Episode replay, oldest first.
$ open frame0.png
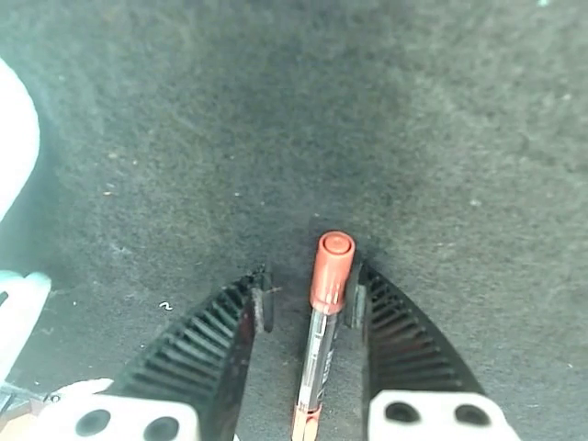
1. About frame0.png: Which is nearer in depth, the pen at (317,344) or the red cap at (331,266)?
red cap
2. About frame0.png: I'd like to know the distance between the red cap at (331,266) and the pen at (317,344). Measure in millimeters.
38
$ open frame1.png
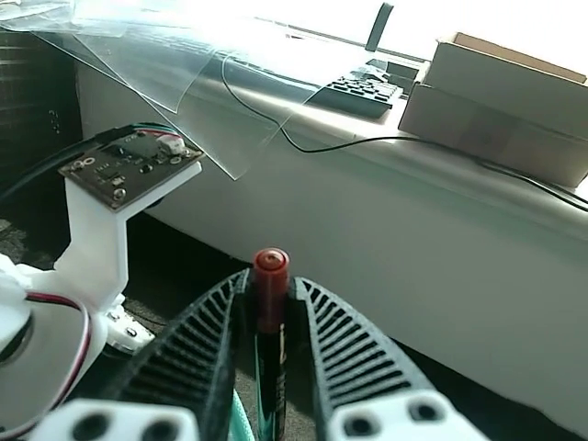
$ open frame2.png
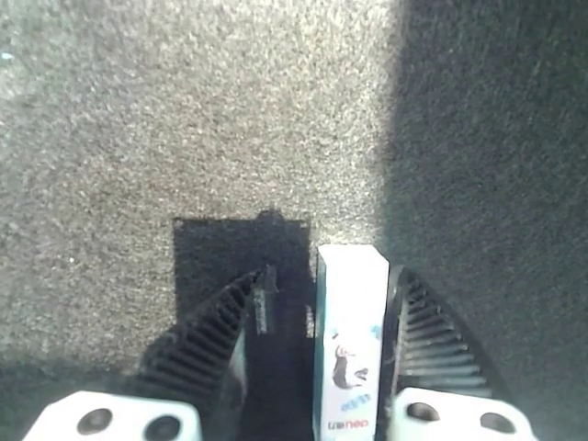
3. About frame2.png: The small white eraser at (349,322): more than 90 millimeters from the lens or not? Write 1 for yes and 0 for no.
1
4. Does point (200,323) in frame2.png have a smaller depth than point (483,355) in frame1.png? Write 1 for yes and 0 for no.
1
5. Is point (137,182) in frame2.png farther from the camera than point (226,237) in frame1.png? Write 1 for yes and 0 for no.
0
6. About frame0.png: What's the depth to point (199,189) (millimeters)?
116
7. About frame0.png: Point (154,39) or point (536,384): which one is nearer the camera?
point (154,39)
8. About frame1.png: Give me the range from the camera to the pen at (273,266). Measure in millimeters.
122
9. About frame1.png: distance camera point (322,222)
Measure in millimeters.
569
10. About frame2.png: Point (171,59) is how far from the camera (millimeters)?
117
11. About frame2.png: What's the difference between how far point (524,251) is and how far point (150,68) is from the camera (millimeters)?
24
